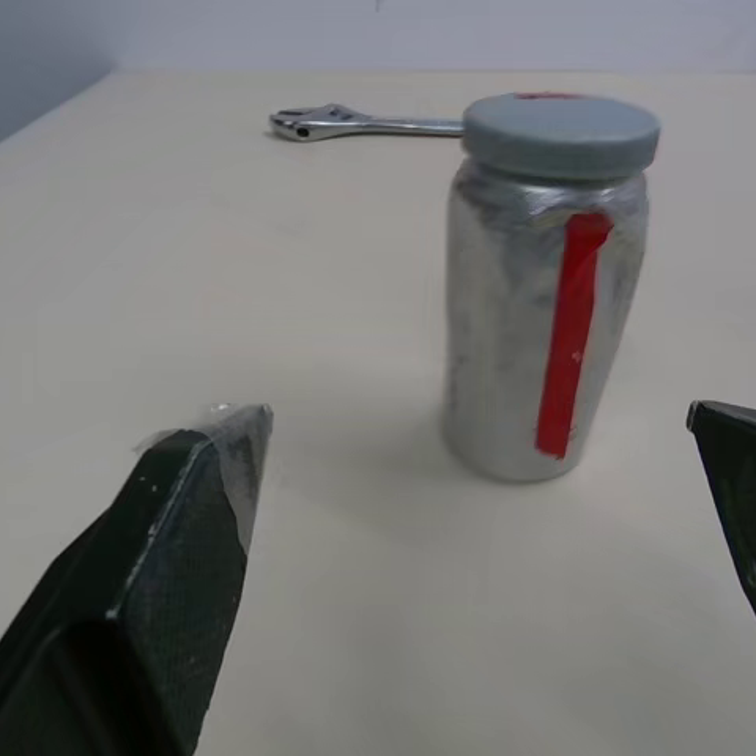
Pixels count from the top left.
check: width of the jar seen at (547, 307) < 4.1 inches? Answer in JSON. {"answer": true}
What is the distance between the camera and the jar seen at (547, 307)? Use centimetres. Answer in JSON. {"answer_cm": 16.1}
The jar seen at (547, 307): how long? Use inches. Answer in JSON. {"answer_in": 4.4}
